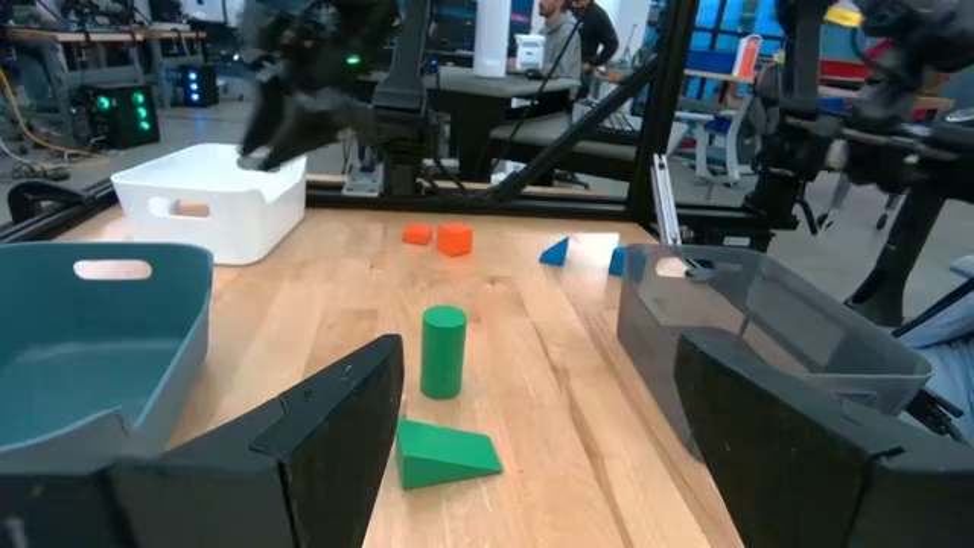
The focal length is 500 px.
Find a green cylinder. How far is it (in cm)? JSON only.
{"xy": [445, 318], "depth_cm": 32.8}
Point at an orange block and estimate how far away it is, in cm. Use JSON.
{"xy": [454, 233], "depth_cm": 57.0}
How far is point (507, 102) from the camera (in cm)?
99.0
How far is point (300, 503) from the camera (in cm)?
6.3
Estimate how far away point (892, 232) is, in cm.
239.1
